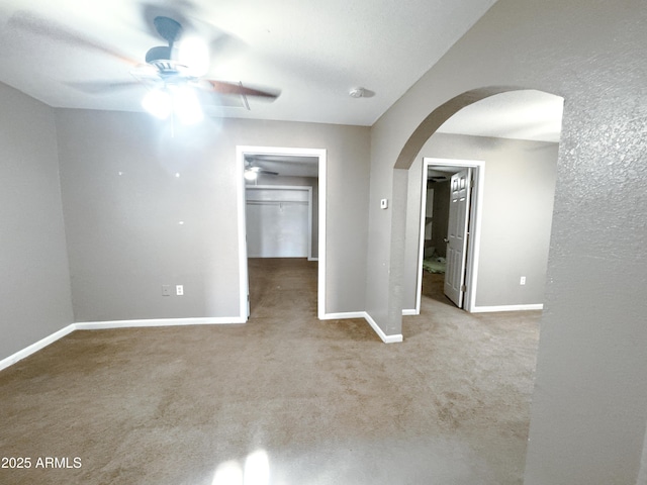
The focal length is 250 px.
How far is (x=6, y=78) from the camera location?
2.00 m

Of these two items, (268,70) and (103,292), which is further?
(103,292)

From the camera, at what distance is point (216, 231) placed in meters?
2.92

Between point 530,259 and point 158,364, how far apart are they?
15.1 ft

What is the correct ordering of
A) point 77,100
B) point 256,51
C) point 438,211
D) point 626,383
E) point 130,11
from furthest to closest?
point 438,211 > point 77,100 > point 256,51 > point 130,11 > point 626,383

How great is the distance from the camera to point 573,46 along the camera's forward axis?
2.89ft

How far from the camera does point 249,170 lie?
525cm

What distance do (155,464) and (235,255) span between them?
1.94 m

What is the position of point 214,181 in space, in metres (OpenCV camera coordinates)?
(-1.24, -0.70, 2.85)

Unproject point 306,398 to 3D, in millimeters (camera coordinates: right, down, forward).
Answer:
(-121, 1132, 1806)

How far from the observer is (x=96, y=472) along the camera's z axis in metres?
1.27

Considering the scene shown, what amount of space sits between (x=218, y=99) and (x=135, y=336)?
2568mm

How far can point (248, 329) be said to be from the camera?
2.86 m

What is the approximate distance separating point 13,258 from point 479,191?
4947 millimetres

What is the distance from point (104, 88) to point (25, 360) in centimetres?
249

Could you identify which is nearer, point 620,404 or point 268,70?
point 620,404

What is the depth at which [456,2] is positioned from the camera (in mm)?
1224

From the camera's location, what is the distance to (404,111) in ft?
7.04

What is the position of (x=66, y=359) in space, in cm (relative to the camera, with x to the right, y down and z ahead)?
(-232, 105, 225)

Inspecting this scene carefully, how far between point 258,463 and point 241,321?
1.83 m

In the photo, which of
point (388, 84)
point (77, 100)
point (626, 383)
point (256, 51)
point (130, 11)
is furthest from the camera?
point (77, 100)

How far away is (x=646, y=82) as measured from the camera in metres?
0.70

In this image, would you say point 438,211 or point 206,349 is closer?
point 206,349
